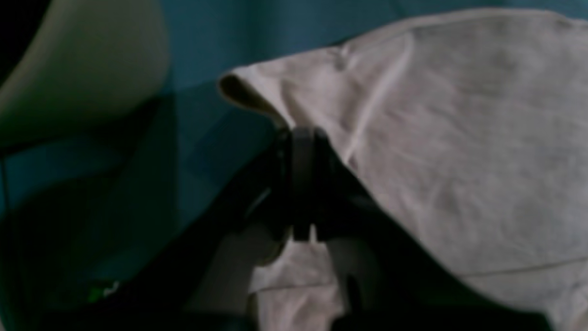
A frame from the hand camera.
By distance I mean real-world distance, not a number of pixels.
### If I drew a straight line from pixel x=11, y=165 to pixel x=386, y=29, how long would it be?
around 0.227 m

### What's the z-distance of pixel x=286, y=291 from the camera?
around 0.165 m

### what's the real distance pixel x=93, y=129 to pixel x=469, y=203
around 0.235 m

